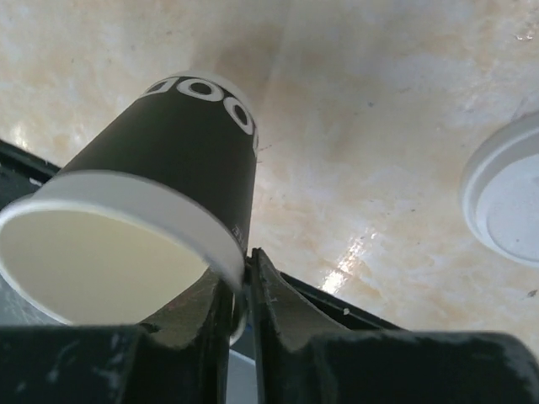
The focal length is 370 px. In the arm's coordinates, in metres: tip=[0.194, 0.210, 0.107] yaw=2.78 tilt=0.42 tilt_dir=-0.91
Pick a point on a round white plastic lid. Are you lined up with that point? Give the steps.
Round white plastic lid: pixel (536, 178)
Spot straight below the gripper: (301, 149)
Error right in the image ≈ 0.116 m
Error up in the image ≈ 0.015 m (as if seen from straight overhead; perspective puts the point's pixel below the landing spot)
Image right, in the arm's axes = (cos(yaw), sin(yaw)) = (cos(2.78), sin(2.78)) = (-0.935, 0.354)
Image up, in the arm's axes = (-sin(yaw), cos(yaw)) = (-0.354, -0.935)
Move = error right × image right + error up × image up = 0.116 × (-0.935, 0.354) + 0.015 × (-0.354, -0.935) = (-0.114, 0.027) m
Target = tip + move = (0.194, 0.210) + (-0.114, 0.027) = (0.080, 0.237) m
Distance to move = √((-0.114)² + 0.027²) = 0.117 m
Lined up (within 0.02 m)? 0.117 ≥ 0.02, so no
